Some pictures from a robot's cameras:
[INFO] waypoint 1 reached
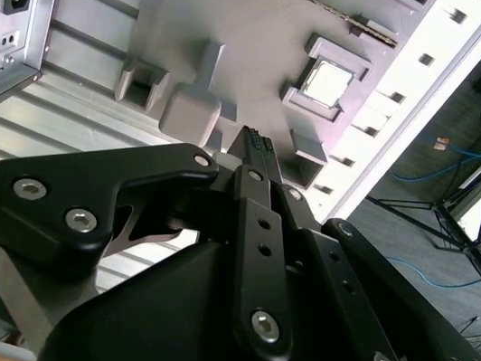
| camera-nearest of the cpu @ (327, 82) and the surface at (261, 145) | The surface at (261, 145). |
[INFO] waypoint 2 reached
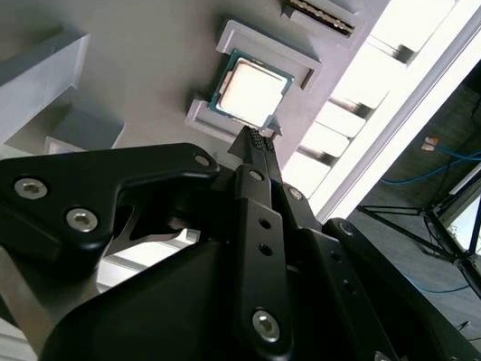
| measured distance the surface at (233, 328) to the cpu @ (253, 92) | 159 mm. |
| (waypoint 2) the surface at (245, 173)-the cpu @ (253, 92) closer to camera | The surface at (245, 173). |
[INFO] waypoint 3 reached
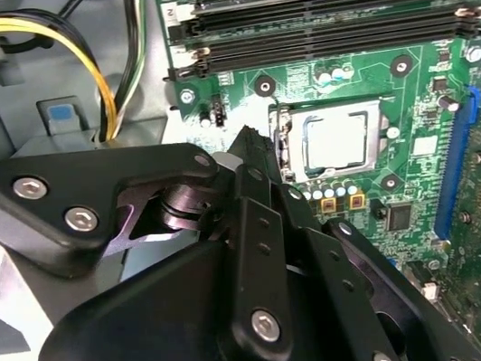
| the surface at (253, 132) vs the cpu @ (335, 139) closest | The surface at (253, 132). |
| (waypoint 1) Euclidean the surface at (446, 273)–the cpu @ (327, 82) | 1710 mm. |
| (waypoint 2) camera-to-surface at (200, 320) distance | 68 mm. |
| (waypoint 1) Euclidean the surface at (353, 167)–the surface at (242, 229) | 322 mm. |
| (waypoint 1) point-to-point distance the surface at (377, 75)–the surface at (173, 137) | 214 mm. |
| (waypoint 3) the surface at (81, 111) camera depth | 209 mm. |
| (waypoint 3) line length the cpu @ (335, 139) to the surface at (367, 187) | 48 mm. |
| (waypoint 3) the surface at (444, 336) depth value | 91 mm. |
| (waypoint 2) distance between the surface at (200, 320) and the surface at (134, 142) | 183 mm. |
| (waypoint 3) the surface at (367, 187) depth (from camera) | 237 mm. |
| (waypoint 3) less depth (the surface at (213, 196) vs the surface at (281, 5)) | The surface at (213, 196). |
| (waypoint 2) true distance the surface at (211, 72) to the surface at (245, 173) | 108 mm. |
